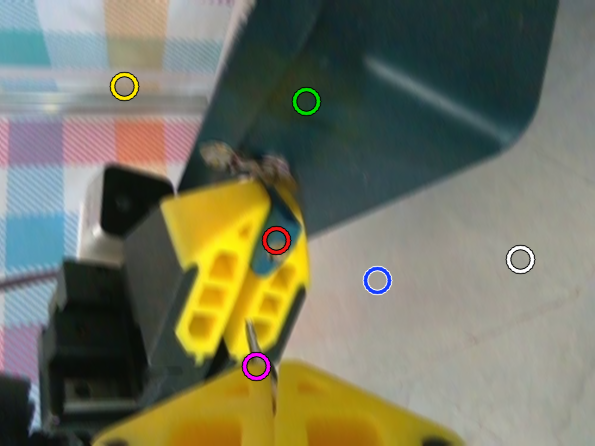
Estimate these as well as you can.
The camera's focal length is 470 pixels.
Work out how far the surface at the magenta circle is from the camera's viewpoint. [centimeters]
8.8 cm

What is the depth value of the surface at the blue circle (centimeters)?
30.0 cm

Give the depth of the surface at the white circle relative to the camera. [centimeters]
19.3 cm

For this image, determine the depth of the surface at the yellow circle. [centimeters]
80.7 cm

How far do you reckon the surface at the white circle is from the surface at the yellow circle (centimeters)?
77.6 cm

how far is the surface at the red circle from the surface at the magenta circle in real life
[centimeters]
7.6 cm

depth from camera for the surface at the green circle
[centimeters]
12.5 cm

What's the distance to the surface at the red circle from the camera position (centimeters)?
16.1 cm

